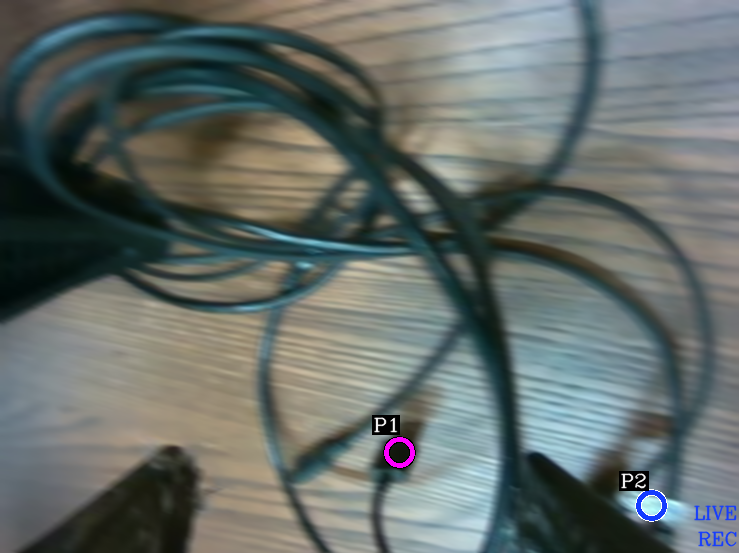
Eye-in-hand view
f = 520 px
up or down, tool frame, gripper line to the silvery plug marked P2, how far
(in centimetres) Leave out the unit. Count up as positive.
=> -8.1
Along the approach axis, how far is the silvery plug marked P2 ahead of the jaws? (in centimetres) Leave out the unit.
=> 6.8
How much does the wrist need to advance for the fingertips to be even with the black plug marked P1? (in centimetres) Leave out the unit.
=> 10.2
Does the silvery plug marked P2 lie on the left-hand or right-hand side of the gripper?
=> right
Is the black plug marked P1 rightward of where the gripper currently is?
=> Yes.
